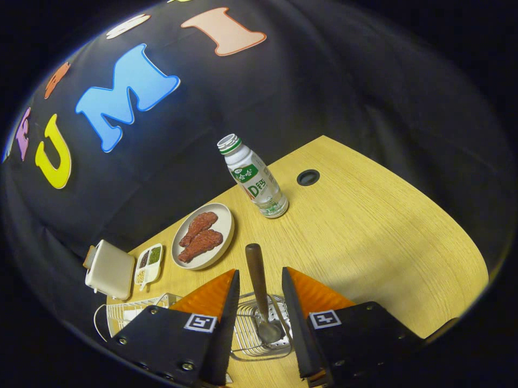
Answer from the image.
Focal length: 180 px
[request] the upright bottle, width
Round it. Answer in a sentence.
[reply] I'd estimate 6 centimetres.
